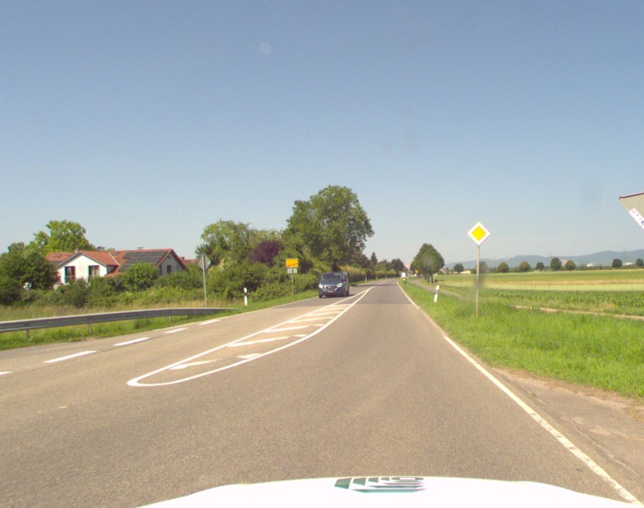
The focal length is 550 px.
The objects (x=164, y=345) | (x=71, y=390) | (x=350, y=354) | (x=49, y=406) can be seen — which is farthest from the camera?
(x=164, y=345)

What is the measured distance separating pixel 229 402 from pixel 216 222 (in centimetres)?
5893

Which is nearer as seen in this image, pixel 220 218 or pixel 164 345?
pixel 164 345

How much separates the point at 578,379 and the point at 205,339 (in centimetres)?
1012

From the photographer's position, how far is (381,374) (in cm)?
811

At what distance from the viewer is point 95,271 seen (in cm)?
7172

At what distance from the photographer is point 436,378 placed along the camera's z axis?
7.74m

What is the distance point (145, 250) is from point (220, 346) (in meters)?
66.8

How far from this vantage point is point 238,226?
6543 cm

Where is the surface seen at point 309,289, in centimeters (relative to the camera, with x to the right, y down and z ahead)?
(-95, 333, 5120)

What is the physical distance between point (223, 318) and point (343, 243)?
2135 inches

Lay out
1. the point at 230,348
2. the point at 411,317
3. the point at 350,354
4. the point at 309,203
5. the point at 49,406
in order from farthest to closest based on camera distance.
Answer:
the point at 309,203, the point at 411,317, the point at 230,348, the point at 350,354, the point at 49,406

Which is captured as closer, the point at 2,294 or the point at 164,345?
the point at 164,345

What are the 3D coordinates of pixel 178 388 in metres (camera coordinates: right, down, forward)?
(-2.01, 1.88, 7.92)

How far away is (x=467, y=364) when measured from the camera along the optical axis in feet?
28.5

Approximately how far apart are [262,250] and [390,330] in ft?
141

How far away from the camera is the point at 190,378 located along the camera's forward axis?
853 cm

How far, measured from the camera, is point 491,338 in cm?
1120

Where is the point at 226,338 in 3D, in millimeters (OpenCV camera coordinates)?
(-2460, 2228, 14747)

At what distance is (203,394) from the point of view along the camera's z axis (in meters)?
7.21

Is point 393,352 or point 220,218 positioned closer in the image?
point 393,352

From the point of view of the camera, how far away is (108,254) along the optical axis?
76.3 meters

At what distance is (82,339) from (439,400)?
1407 cm
